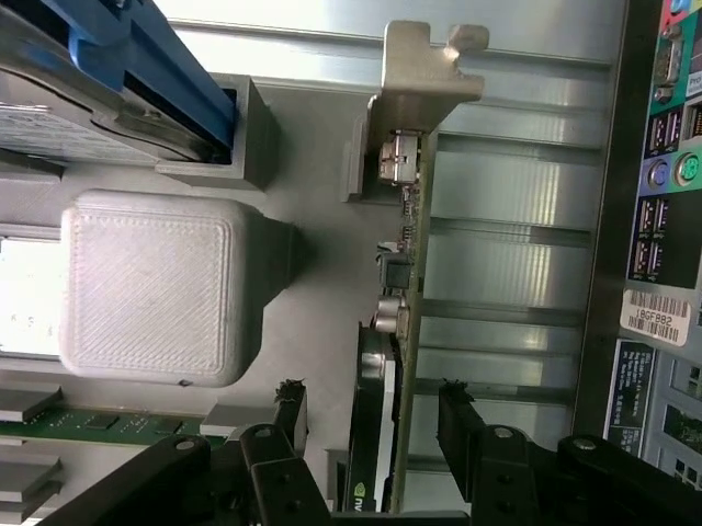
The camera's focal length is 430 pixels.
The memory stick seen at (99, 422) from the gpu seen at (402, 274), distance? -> 15.8 centimetres.
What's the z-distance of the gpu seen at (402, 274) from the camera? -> 13.0 centimetres.
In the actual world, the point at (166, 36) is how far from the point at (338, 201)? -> 11.2 centimetres.
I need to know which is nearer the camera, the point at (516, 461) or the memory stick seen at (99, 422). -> The point at (516, 461).
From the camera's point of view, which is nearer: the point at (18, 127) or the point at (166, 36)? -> The point at (166, 36).
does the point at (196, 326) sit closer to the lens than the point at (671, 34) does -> Yep.
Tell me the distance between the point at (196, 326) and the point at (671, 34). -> 21.9 centimetres.
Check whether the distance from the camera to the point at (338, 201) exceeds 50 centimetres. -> Nope.
